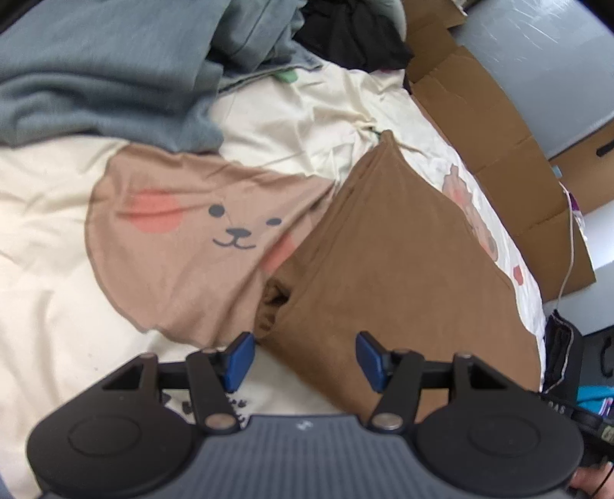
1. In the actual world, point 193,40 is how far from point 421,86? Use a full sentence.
The actual distance between point 193,40 and point 421,86 is close to 67.9 centimeters.
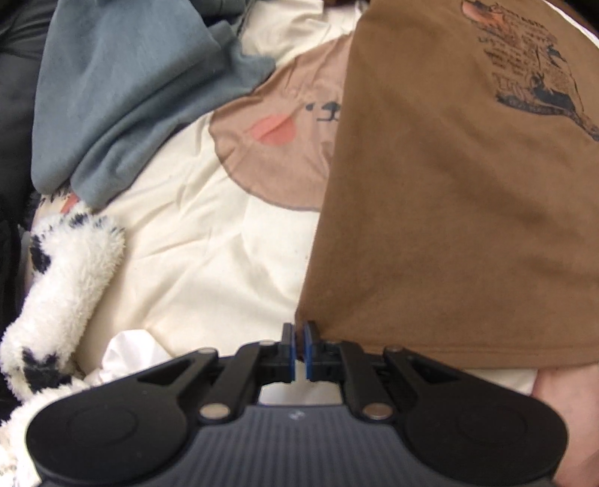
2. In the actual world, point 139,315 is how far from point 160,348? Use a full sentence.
The actual distance between point 139,315 and point 160,348 is close to 3.0 centimeters.
